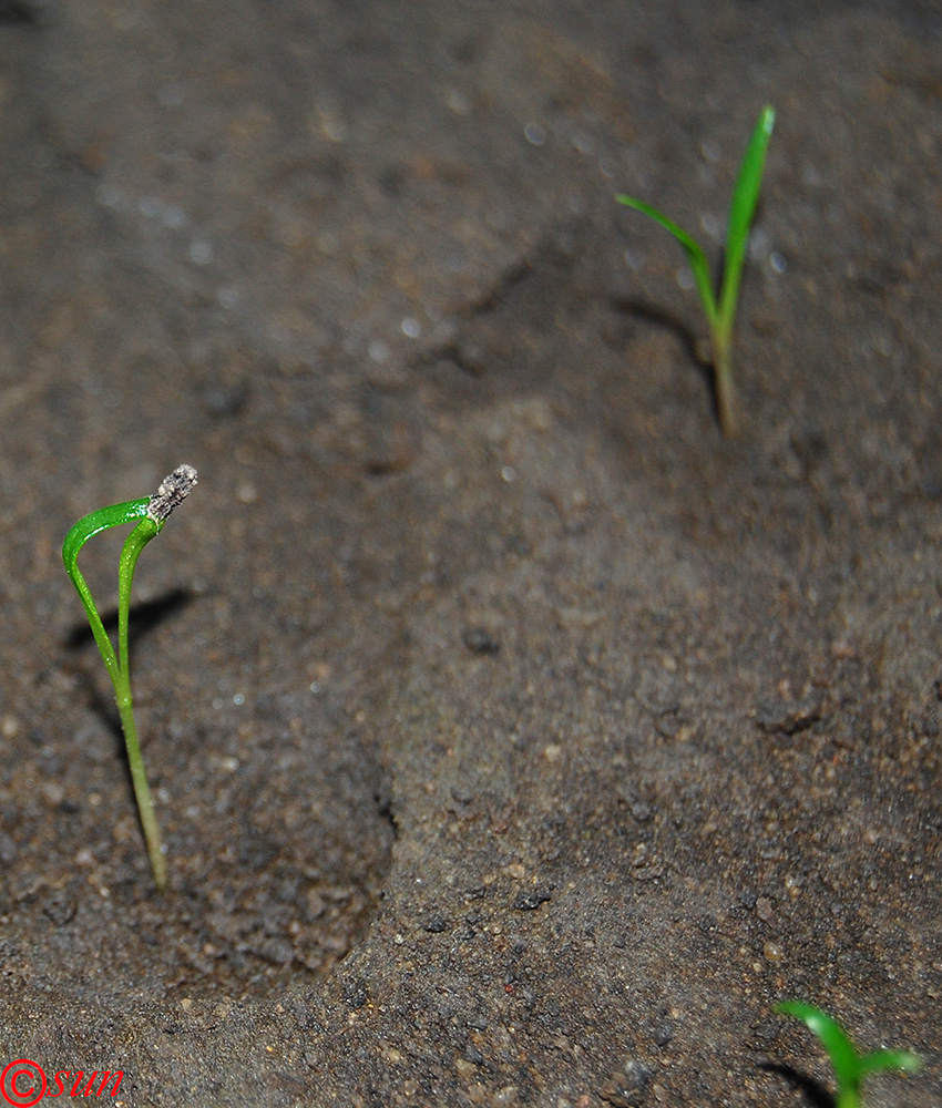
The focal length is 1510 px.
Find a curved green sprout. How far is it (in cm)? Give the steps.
Position in the image: (112, 658)
Edges: (125, 502), (162, 891)
Size in pixels = √((162 − 125)² + (891 − 502)²) = 391 px
Actual size ≈ 3.4 cm
Distance from the camera = focal length × actual size ÷ size in pixels = 1510 × 3.4 ÷ 391 = 13.1 cm
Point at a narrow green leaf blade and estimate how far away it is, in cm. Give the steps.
Position in the image: (744, 214)
Edges: (722, 325), (766, 105)
Size in pixels = √((766 − 722)² + (325 − 105)²) = 224 px
Actual size ≈ 2.4 cm
Distance from the camera = focal length × actual size ÷ size in pixels = 1510 × 2.4 ÷ 224 = 16.2 cm
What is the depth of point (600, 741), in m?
0.150
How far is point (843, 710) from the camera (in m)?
0.151
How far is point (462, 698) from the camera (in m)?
0.153
